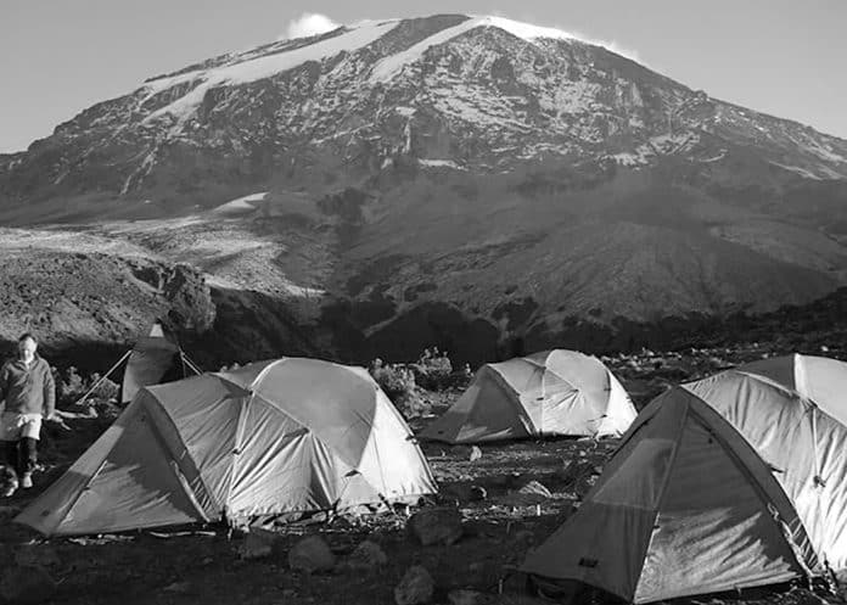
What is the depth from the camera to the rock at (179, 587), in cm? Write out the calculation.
Edges: (165, 588), (190, 588)
Real size across the view ≈ 23.6 cm
Size in the image = 190 − 165 = 25 px
Focal length ≈ 810 px
Depth = focal length × real size ÷ size in the image = 810 × 23.6 ÷ 25 = 764.6 cm
